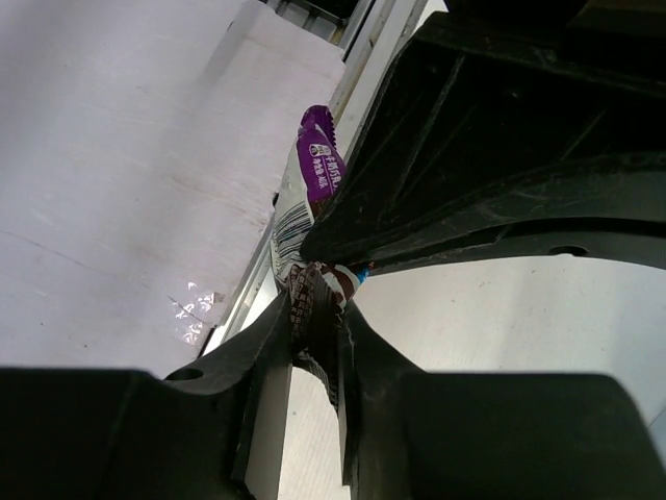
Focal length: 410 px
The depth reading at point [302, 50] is 15.2 inches.
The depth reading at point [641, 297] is 15.9 inches.
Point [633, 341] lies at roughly 15.4 inches from the camera.
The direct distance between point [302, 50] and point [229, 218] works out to 7.1 inches.
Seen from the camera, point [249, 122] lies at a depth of 14.2 inches.
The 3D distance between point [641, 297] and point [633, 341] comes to 1.8 inches.
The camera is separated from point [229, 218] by 13.3 inches.
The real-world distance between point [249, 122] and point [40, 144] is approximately 6.7 inches.
